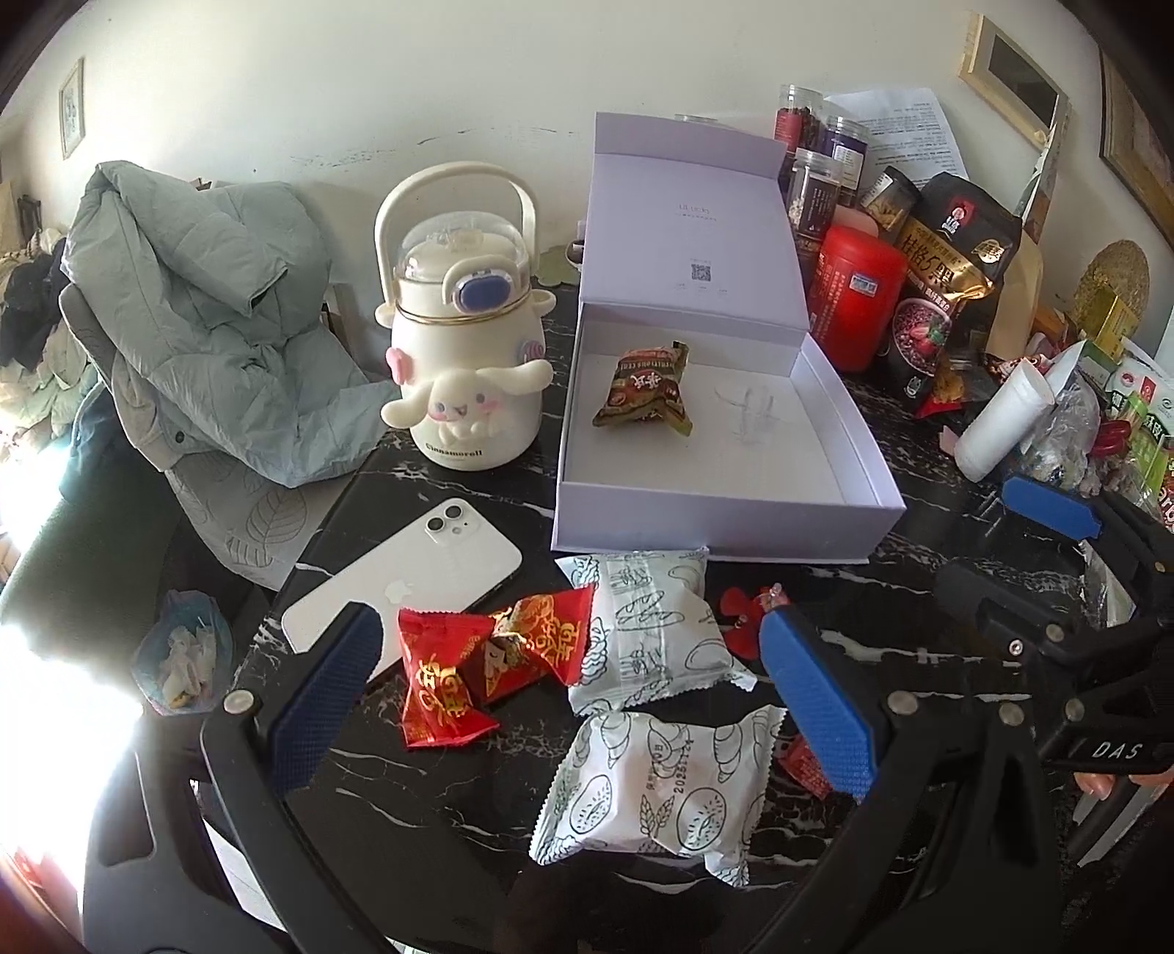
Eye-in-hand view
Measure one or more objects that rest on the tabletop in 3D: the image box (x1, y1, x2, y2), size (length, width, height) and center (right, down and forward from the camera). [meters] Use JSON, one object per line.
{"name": "red snack packet", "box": [398, 608, 500, 748], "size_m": [0.067, 0.050, 0.035], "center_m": [-0.069, 0.099, 0.198]}
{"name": "white snack packet", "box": [555, 548, 757, 716], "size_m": [0.084, 0.082, 0.054], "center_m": [0.031, 0.076, 0.216]}

